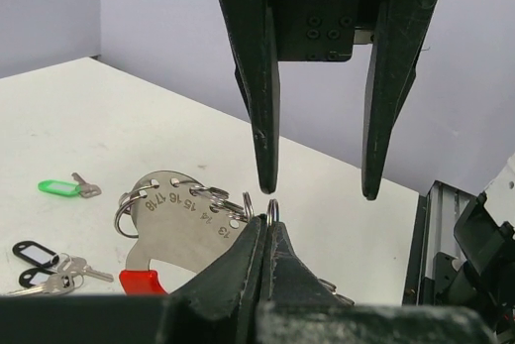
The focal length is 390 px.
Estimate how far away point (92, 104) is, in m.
0.640
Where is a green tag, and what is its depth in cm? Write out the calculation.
Position in the image: (52, 186)
Endpoints: (38, 184), (79, 191)
Span in the image = √((79 − 38)² + (191 − 184)²) = 42 px
Real span ≈ 4.8 cm
Distance = focal length × real span ÷ span in the image = 390 × 4.8 ÷ 42 = 44.6 cm
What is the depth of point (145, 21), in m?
0.759
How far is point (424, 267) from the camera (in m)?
0.510
